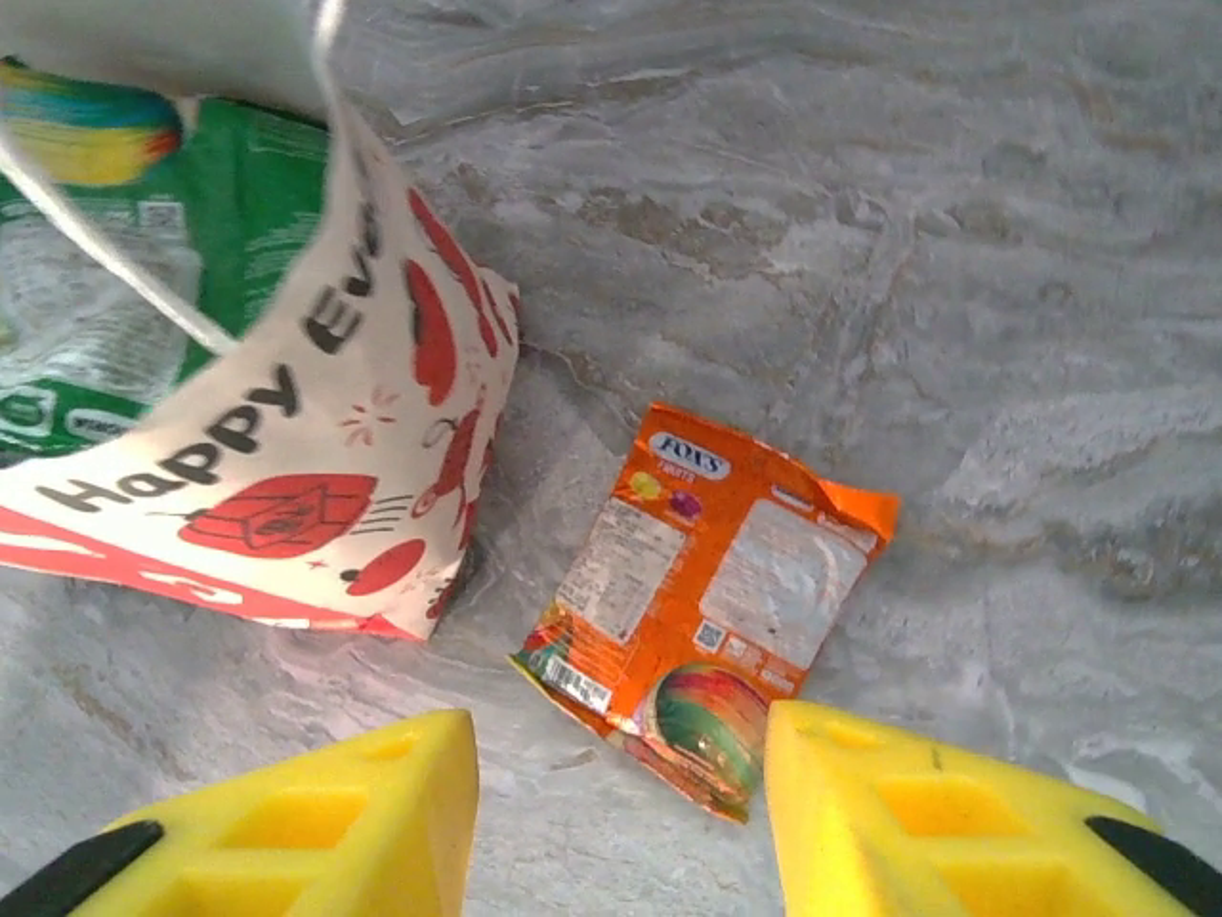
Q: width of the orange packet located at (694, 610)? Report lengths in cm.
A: About 12.0 centimeters.
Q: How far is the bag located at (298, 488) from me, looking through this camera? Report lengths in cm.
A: Estimated at 21.6 centimeters.
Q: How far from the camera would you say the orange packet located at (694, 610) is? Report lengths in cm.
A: Its depth is about 34.4 centimeters.
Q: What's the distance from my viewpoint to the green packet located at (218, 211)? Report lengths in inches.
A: The camera is 9.5 inches from the green packet located at (218, 211).
